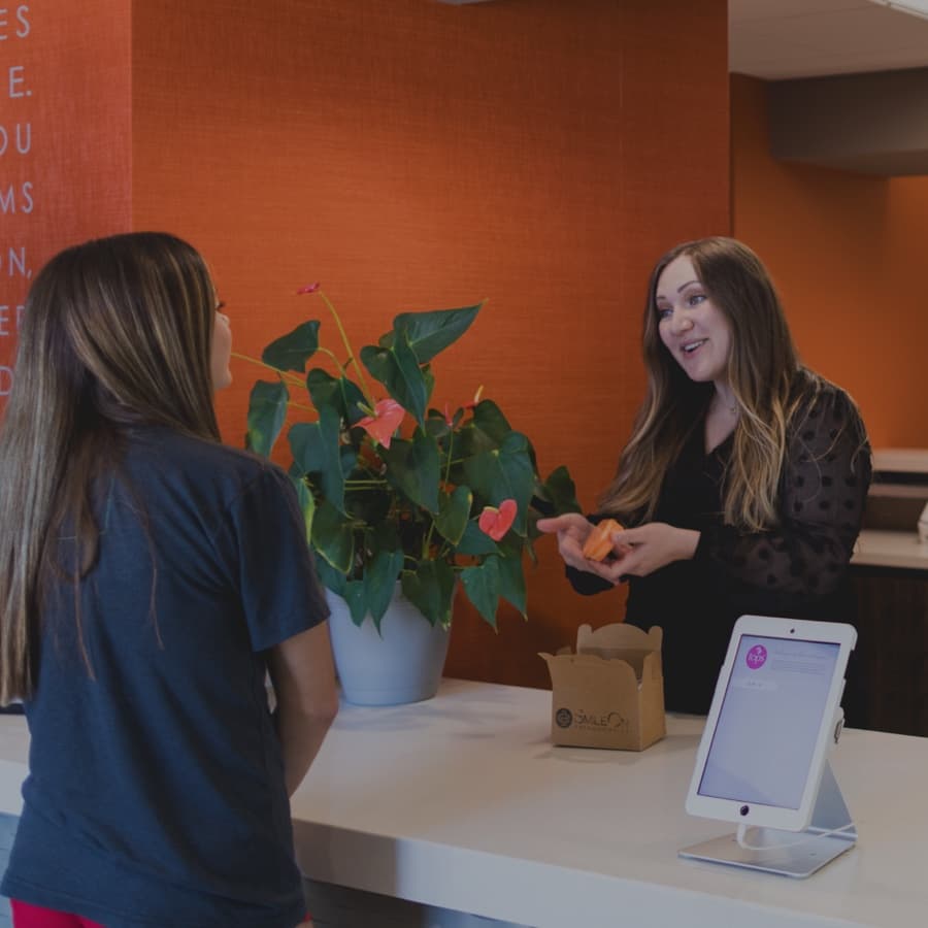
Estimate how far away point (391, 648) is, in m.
2.541
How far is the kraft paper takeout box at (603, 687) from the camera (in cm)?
216.6
